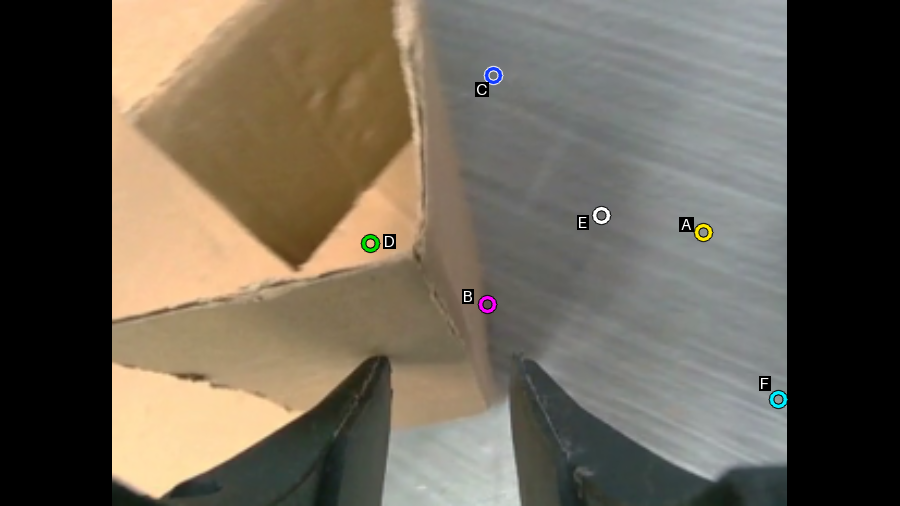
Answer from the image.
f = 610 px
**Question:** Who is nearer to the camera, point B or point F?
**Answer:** point F

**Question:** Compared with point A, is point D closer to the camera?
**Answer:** no

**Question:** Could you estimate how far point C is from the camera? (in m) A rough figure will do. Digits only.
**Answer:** 0.29

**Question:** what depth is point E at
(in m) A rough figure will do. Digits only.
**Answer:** 0.26

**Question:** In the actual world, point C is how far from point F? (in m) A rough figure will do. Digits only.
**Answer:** 0.18

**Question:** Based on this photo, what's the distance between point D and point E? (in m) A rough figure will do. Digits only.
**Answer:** 0.11

